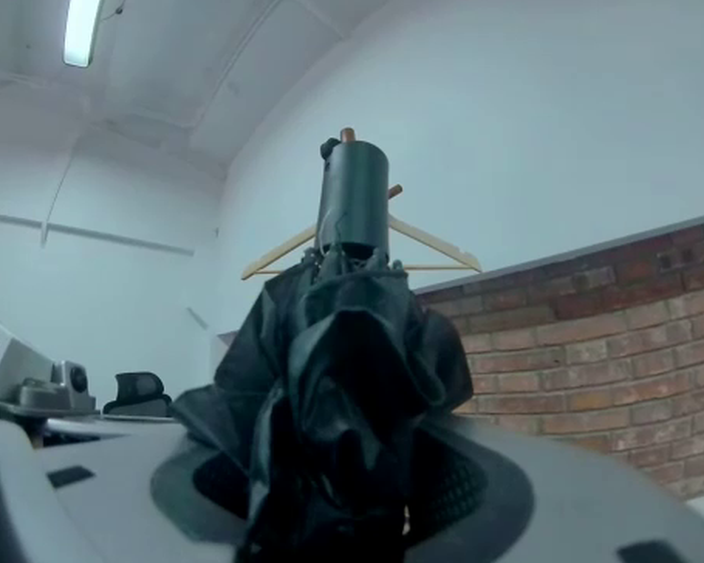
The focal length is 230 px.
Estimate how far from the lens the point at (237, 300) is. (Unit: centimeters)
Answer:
141.5 cm
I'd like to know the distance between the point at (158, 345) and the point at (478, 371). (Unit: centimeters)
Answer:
197.5 cm
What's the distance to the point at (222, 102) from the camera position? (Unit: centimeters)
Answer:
145.4 cm
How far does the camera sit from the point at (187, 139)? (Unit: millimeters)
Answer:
1675 mm
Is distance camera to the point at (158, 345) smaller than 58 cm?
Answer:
no
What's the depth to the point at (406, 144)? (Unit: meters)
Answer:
0.741 m
